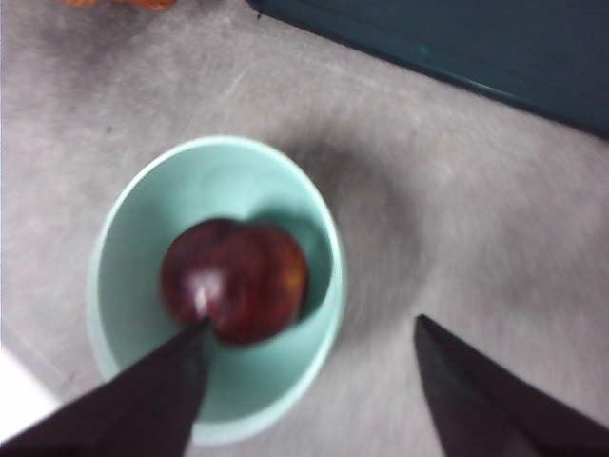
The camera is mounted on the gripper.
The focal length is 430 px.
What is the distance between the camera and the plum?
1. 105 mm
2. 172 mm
2
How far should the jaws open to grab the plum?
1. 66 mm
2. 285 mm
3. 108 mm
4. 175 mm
1
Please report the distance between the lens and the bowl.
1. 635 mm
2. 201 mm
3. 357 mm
2
